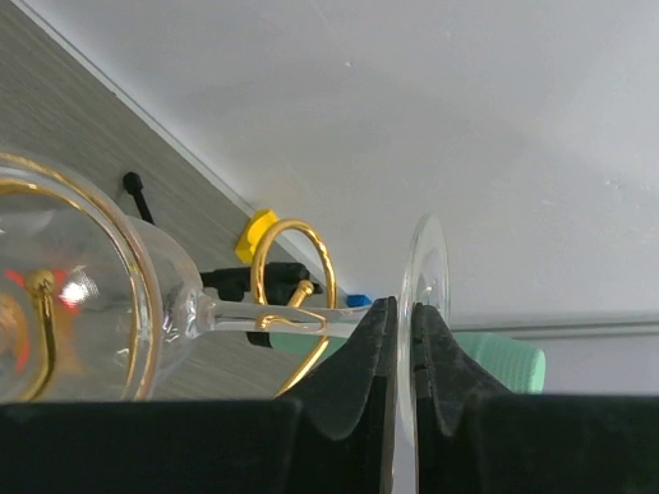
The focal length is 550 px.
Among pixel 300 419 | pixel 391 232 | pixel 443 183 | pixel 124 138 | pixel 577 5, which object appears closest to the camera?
pixel 300 419

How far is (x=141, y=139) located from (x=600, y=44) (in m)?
0.46

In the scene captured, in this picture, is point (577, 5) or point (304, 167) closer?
point (577, 5)

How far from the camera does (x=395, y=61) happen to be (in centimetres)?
51.3

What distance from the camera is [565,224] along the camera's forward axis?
0.70m

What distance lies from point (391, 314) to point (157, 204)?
535mm

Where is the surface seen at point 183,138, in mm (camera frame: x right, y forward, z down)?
(-164, 660, -125)

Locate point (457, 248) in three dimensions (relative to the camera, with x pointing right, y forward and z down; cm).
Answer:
(19.2, 80.5, 0.2)

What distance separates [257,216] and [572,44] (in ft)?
1.50

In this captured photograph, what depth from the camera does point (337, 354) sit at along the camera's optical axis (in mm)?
102

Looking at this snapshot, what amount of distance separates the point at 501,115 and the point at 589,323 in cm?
58.6

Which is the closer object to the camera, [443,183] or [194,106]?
[194,106]

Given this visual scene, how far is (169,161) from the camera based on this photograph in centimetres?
64.1

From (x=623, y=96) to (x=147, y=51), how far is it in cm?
46.2

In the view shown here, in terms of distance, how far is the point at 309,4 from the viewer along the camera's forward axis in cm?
47.4

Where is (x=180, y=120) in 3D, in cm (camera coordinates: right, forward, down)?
(-16.2, 63.9, -14.1)

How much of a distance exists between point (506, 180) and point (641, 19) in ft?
0.82

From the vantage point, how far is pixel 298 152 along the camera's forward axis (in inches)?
26.00

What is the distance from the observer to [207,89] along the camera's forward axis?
591 mm

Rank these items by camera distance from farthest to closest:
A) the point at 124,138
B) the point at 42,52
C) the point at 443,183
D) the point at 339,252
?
the point at 339,252 > the point at 443,183 > the point at 124,138 > the point at 42,52

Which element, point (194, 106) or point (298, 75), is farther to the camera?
point (194, 106)

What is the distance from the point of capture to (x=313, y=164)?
0.68 metres

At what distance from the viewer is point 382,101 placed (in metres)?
0.56
